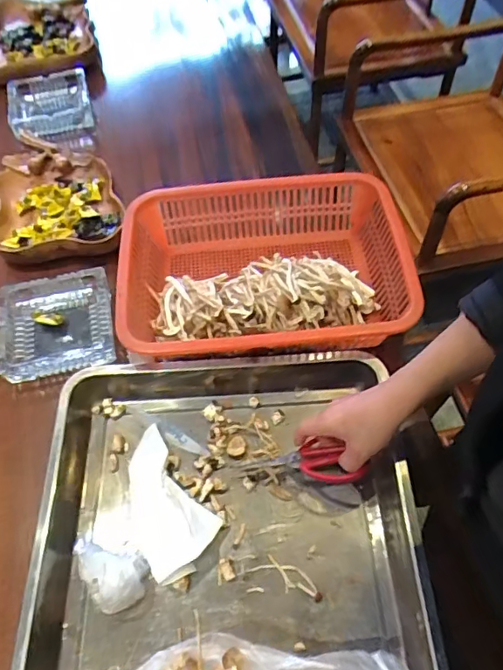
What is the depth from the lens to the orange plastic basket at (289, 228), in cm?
73.4
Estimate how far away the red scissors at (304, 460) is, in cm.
60.3
